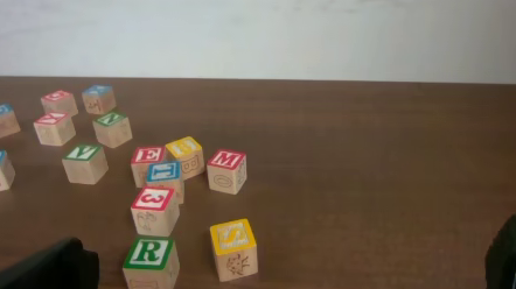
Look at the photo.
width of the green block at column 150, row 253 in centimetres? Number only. 3.0
